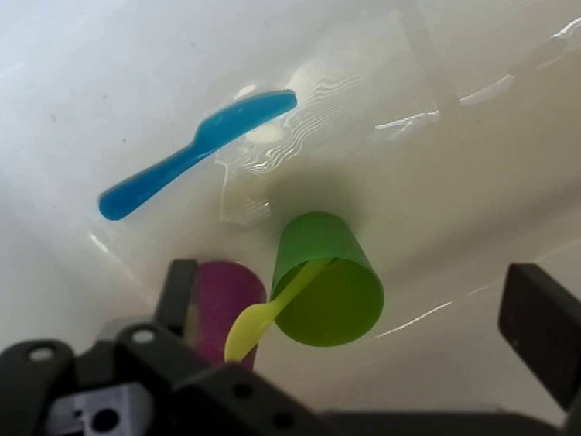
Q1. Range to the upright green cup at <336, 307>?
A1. around 42.2cm

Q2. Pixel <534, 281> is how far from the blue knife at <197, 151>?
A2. around 30.1cm

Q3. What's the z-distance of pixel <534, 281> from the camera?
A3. around 14.9cm

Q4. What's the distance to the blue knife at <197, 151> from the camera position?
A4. around 41.3cm

